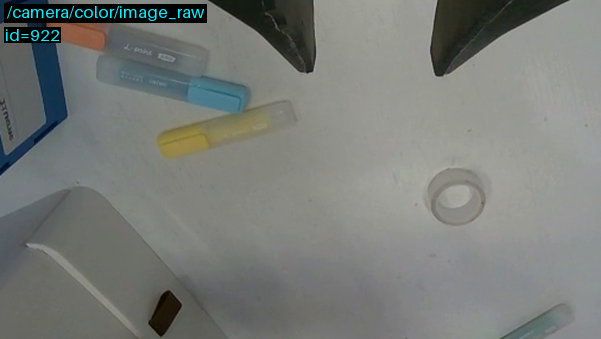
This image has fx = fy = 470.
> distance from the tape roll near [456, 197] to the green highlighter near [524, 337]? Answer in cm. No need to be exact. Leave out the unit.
21
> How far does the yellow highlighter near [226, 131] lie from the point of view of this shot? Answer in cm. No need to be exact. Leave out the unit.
39
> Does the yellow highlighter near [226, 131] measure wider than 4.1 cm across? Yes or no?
no
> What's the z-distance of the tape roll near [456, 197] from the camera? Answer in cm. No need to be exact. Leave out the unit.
43
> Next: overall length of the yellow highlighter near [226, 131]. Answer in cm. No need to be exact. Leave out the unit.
12
